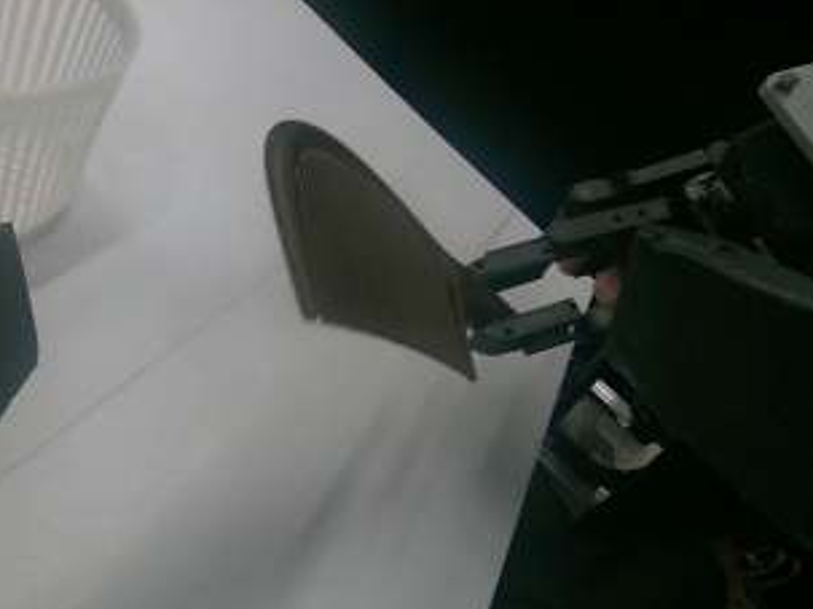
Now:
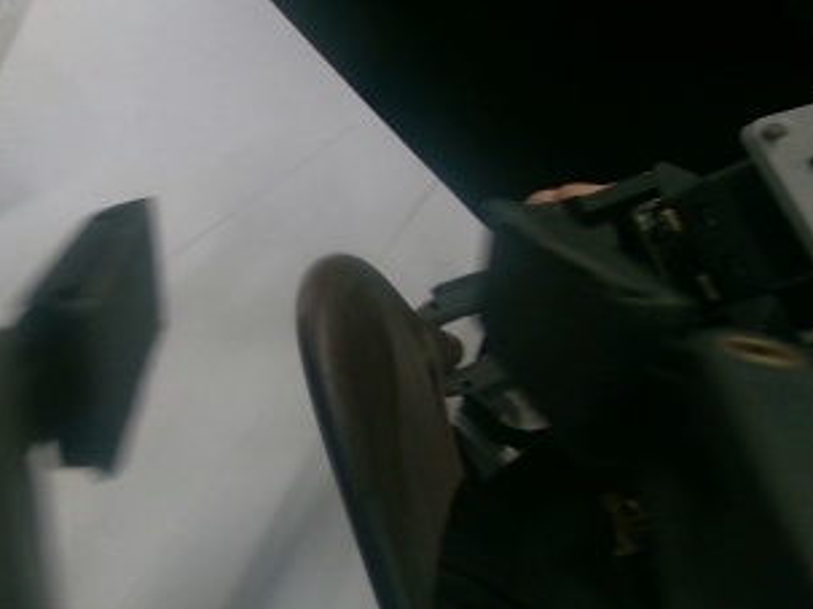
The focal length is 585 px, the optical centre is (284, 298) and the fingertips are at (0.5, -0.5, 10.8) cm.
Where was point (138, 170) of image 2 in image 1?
[220, 206]
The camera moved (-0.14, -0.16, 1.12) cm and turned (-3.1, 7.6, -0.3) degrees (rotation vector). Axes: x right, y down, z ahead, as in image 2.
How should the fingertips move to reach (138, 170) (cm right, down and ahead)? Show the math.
In image 1: (220, 206)
Lens distortion: small
With the camera's turn undone = (220, 206) rotated by (3.1, -7.6, 0.3) degrees = (139, 170)
Disparity in x = 139 − 138 = 1 px, too small to triangulate
Depth by eye ≈ 33.3 cm
Right of the camera = (x − centre x) × depth / focal length = (138 − 284) × 33.3 / 585 = -8.3 cm
Down from the camera = (y − centre y) × depth / focal length = (170 − 298) × 33.3 / 585 = -7.3 cm
Offset = (right, down, depth) − fingertips = (-8.3, -7.3, 33.3) − (0.5, -0.5, 10.8) = (-8.8, -6.8, 22.5) cm
Between the fingers? no
